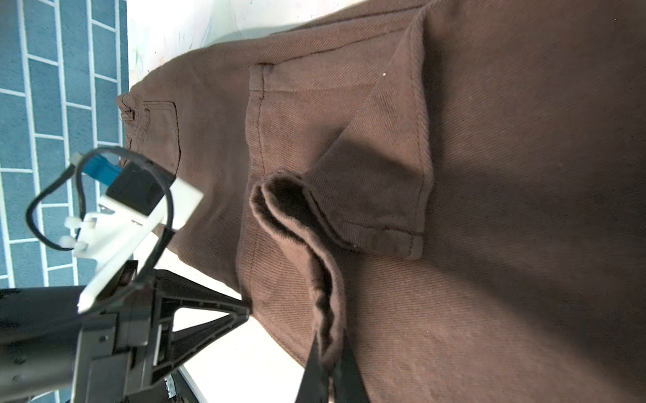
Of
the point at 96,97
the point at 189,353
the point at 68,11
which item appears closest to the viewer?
the point at 189,353

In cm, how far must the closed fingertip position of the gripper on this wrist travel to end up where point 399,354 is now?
6.0

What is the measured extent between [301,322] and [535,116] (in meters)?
0.170

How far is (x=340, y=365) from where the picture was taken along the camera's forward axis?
0.072 meters

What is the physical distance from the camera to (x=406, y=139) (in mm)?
113

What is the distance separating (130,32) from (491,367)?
26.84 inches

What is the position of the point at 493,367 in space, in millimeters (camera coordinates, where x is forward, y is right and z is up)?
(106, 77, -70)

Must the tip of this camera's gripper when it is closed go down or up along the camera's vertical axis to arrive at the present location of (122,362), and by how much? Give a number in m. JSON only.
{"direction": "down", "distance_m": 0.035}

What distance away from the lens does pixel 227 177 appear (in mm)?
227

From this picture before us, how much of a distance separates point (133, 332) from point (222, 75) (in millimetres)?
206

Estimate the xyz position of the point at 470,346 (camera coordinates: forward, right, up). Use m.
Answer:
(0.110, 0.070, -0.063)

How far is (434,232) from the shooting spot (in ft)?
0.388

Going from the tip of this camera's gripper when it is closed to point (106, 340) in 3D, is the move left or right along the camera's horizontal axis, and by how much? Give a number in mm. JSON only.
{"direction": "left", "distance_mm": 128}

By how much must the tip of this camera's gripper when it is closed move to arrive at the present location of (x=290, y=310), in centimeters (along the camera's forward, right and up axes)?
(7.4, -2.6, -2.1)

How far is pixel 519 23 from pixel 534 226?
82 mm

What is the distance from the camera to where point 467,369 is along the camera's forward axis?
0.364 feet

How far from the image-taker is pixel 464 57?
106mm

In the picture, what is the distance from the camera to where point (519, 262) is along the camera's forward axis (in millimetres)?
101

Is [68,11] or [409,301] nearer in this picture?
[409,301]

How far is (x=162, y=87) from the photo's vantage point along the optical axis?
0.972 ft

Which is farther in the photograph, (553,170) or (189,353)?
(189,353)

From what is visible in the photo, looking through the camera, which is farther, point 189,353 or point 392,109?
point 189,353

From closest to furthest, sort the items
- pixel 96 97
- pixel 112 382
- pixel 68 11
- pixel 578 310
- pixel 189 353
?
pixel 578 310 → pixel 112 382 → pixel 189 353 → pixel 68 11 → pixel 96 97

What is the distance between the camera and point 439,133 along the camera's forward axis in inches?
4.50

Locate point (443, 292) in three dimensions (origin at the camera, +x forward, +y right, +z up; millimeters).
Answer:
(116, 59, -40)

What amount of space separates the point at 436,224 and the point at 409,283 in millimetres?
34

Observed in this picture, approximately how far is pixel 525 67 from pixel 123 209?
230 millimetres
